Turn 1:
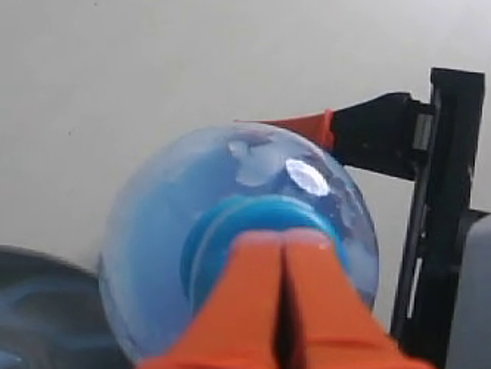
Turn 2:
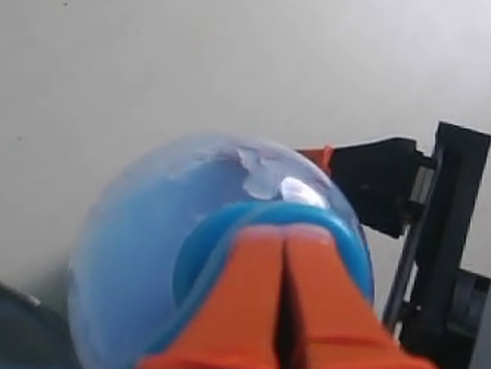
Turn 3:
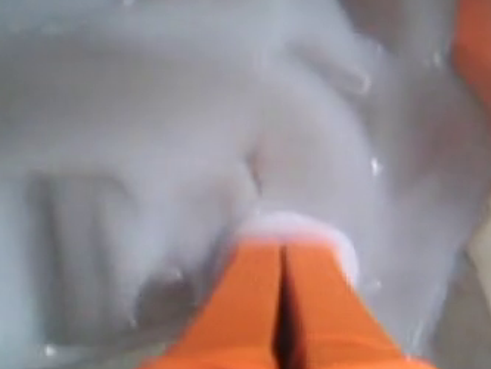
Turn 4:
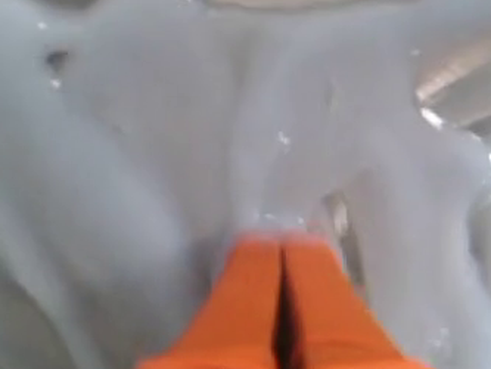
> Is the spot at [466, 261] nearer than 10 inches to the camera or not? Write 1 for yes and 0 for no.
1
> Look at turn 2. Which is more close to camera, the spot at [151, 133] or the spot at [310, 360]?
the spot at [310, 360]
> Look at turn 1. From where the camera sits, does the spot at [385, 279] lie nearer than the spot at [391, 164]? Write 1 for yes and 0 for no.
0
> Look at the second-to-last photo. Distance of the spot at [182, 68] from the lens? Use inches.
around 4.2 inches
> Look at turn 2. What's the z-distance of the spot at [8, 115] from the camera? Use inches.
around 13.3 inches
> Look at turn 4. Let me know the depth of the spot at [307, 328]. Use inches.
around 3.6 inches
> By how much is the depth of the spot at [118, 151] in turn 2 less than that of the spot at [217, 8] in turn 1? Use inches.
3.1 inches
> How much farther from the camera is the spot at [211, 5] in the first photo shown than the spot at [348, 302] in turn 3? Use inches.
13.2 inches
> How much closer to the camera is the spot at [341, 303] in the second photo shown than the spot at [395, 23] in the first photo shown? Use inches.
14.3 inches
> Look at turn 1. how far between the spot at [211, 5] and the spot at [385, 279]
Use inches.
around 7.5 inches
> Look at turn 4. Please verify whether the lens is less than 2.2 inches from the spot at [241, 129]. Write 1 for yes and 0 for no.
0
